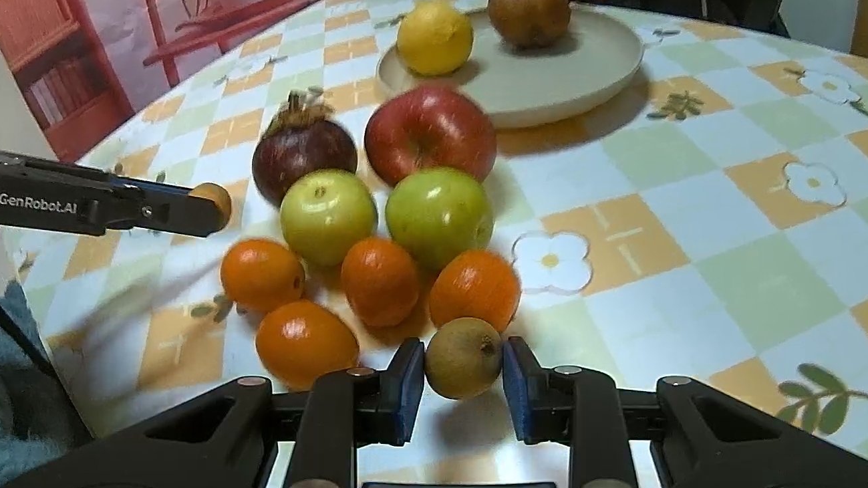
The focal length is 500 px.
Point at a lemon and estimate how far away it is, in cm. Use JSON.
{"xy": [433, 37], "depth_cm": 33.5}
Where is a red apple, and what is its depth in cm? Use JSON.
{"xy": [429, 134], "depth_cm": 23.3}
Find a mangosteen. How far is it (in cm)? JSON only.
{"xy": [302, 152], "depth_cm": 24.5}
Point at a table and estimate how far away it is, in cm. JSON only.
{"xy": [764, 254], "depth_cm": 20.1}
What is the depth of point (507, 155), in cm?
29.0
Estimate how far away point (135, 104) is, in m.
0.83
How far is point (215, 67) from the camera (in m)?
0.52
